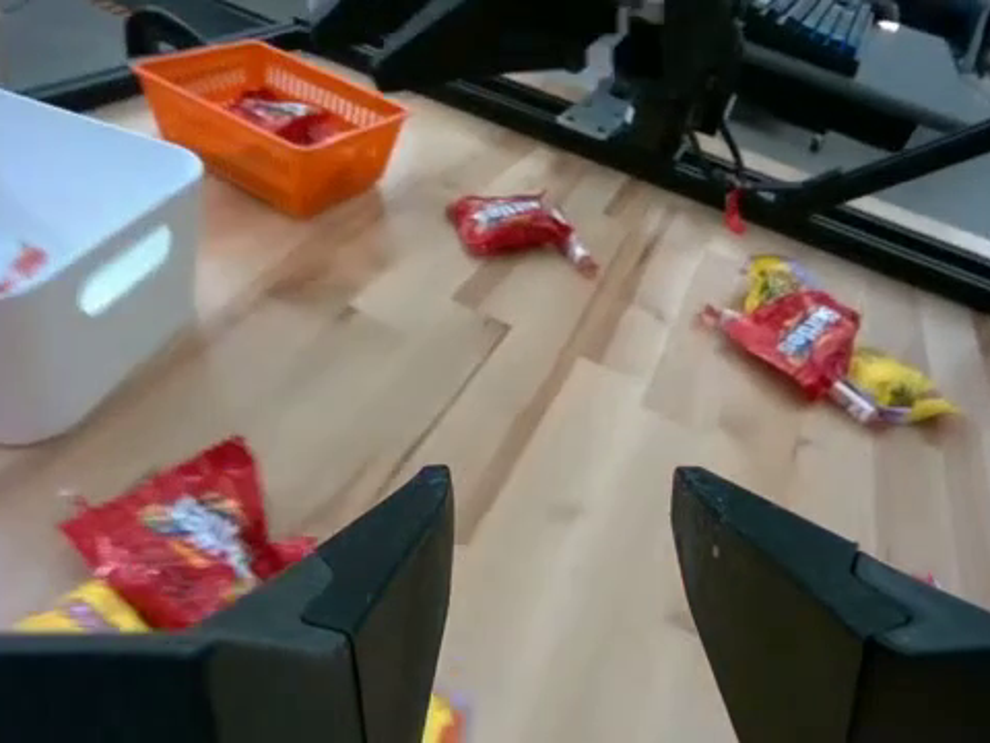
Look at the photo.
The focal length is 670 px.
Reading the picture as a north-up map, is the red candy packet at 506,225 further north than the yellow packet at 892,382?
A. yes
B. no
A. yes
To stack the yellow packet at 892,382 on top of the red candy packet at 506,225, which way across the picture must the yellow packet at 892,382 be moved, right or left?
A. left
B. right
A. left
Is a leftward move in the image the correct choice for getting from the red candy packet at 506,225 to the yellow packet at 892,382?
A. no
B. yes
A. no
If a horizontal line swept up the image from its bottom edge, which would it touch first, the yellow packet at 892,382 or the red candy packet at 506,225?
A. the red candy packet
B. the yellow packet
B. the yellow packet
